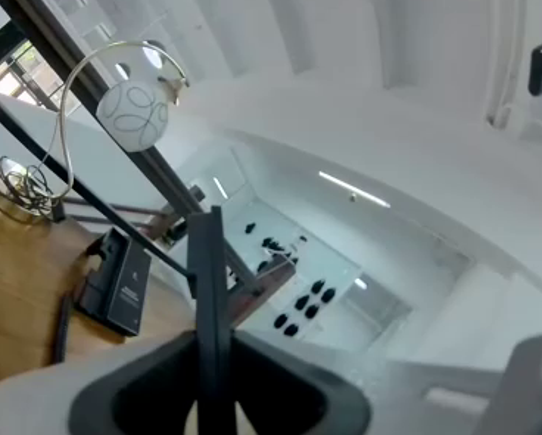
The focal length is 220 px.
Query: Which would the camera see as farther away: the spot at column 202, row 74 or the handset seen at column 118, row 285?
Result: the spot at column 202, row 74
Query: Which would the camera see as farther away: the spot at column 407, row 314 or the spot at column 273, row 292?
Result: the spot at column 407, row 314
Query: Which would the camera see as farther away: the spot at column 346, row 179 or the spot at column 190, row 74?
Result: the spot at column 190, row 74
